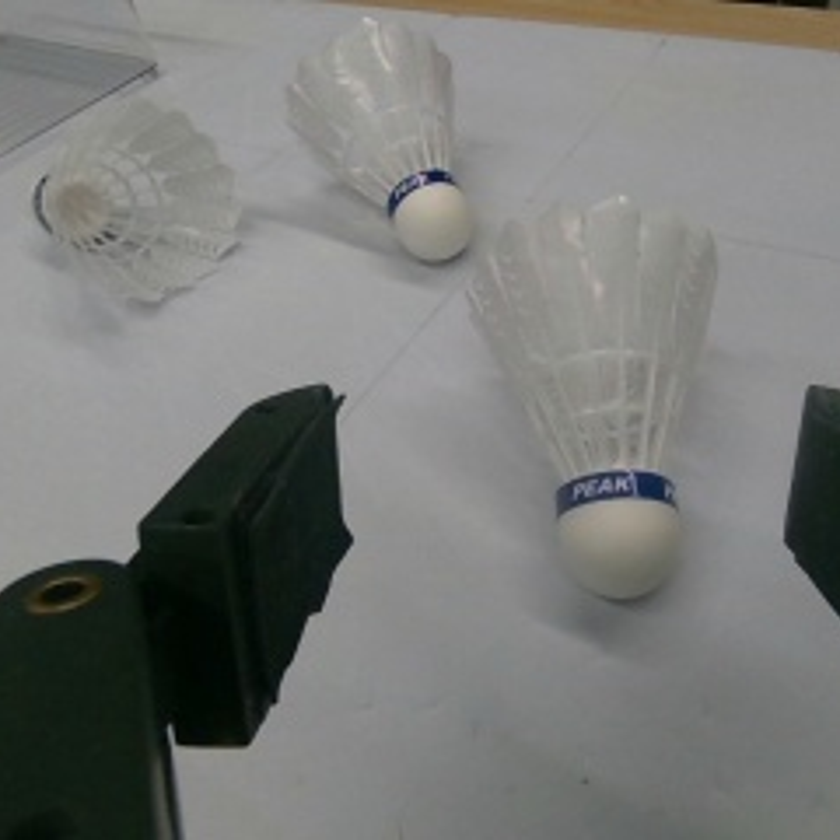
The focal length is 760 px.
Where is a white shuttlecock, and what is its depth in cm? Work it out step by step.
Location: (369, 96)
Edges: (350, 185), (451, 88)
Apparent size = sqrt((451 - 350)^2 + (185 - 88)^2) = 140 px
Actual size: about 4.9 cm
Depth = focal length * actual size / apparent size = 760 * 4.9 / 140 = 26.6 cm
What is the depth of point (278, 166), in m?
0.313
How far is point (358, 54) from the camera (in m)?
0.252
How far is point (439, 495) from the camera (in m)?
0.190
